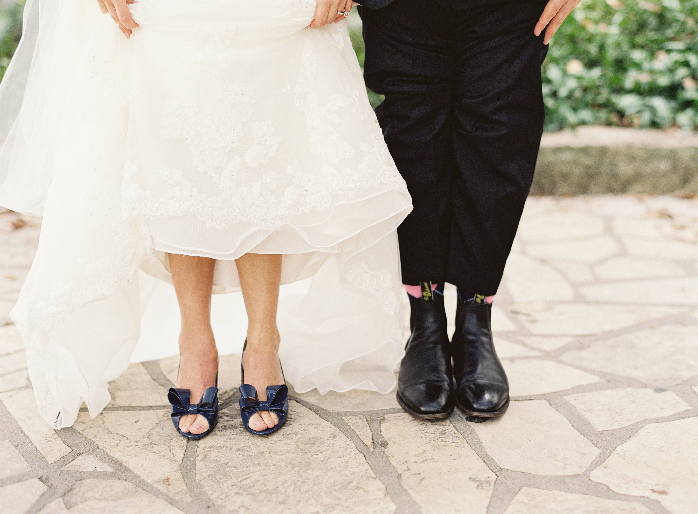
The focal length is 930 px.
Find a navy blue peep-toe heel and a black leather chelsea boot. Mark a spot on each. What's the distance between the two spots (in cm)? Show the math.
Navy blue peep-toe heel: pixel (257, 406), depth: about 182.1 cm
Black leather chelsea boot: pixel (426, 364), depth: about 190.3 cm
Difference in the image plane: about 34.5 cm
Depth difference = 190.3 - 182.1 = 8.2 cm
Distance = sqrt(difference in the image plane^2 + depth difference^2) = sqrt(34.5^2 + 8.2^2) = 35.5 cm
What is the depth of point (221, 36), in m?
1.663
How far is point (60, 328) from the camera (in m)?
1.760
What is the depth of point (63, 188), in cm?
171.8
